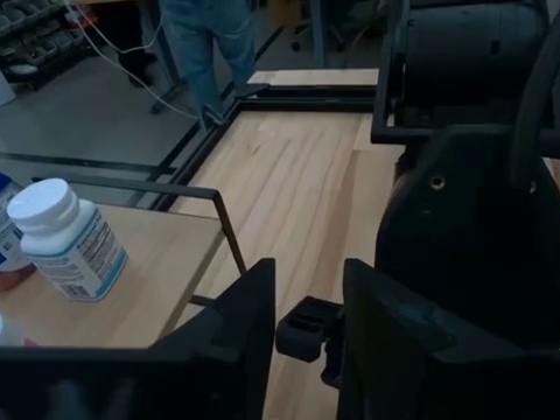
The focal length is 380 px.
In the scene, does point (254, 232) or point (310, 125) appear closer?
point (254, 232)

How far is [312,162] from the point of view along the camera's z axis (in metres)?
0.612

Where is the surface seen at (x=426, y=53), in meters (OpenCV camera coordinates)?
(0.065, -0.069, 0.166)

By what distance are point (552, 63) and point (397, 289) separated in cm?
7.7

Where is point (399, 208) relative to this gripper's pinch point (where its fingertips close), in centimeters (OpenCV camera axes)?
(2.7, -2.1, 0.8)

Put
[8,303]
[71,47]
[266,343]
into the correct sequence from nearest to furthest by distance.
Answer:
1. [266,343]
2. [8,303]
3. [71,47]

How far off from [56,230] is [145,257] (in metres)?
0.077

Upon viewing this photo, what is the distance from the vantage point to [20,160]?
2578 millimetres

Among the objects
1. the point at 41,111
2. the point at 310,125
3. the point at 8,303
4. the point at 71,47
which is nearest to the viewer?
the point at 8,303

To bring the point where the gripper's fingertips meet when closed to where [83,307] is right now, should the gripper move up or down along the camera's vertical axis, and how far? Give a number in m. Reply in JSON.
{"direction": "down", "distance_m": 0.052}

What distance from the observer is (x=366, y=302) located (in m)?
0.085

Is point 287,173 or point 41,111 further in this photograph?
point 41,111

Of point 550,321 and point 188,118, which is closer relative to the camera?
point 550,321

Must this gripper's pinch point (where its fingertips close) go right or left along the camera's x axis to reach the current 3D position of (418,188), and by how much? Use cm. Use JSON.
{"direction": "right", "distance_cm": 3.1}

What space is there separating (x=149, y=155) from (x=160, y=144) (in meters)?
0.130

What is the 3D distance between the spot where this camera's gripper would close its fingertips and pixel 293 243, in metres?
0.382

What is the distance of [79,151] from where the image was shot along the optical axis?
2546mm

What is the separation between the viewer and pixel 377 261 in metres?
0.125

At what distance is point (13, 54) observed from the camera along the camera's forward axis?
3.514m

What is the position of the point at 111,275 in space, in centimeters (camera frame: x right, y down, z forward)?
(-12.7, 5.0, 28.4)

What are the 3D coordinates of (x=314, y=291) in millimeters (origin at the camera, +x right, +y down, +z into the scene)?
(39, 93, 431)

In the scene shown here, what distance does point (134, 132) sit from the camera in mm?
2606

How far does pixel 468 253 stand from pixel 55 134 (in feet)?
10.607

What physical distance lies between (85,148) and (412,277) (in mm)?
2814

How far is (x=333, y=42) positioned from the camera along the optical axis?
3023 millimetres

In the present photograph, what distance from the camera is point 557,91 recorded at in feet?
0.500

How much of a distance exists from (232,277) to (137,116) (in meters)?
2.663
